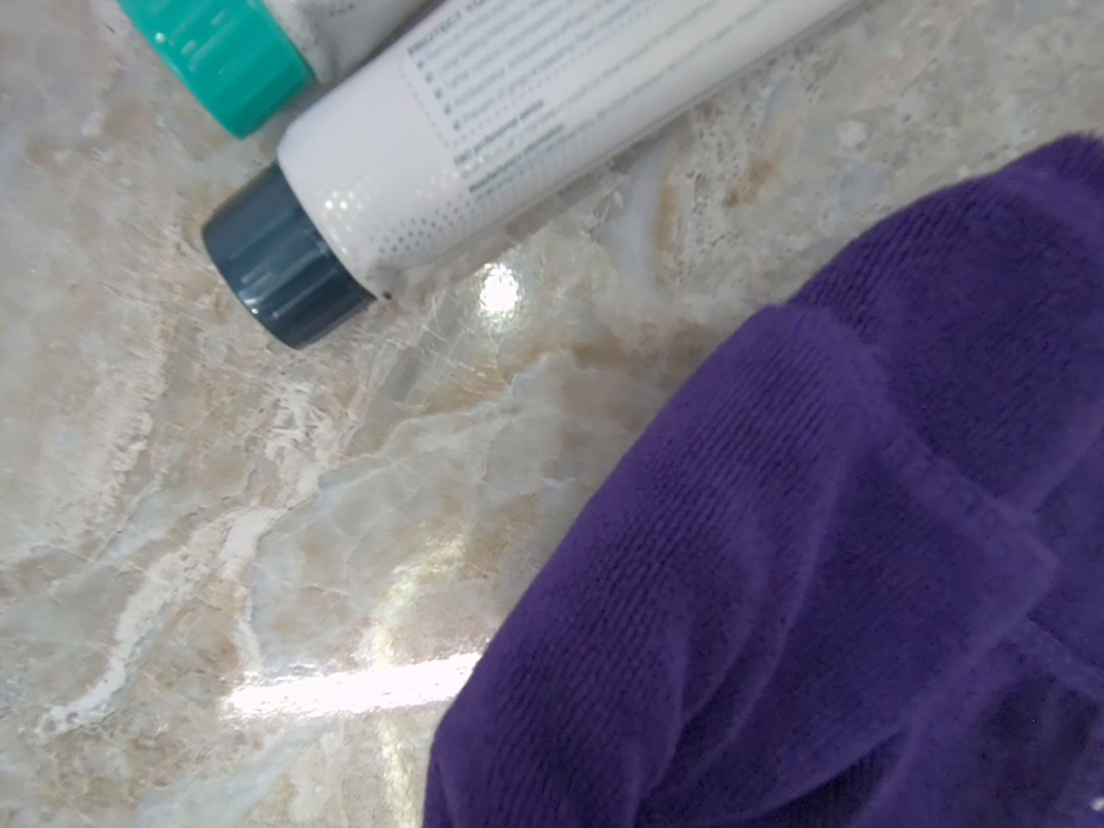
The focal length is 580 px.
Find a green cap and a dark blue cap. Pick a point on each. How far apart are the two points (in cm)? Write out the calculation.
Green cap: at (204, 20), depth: about 9.7 cm
Dark blue cap: at (284, 272), depth: about 10.5 cm
Difference across the image: about 3.8 cm
Depth difference = 10.5 - 9.7 = 0.8 cm
Total distance = sqrt(difference across the image^2 + depth difference^2) = sqrt(3.8^2 + 0.8^2) = 3.9 cm
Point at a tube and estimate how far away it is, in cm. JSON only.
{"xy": [550, 67], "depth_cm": 10.4}
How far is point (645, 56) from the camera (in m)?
0.106
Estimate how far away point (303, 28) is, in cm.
10.0
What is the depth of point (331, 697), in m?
0.156
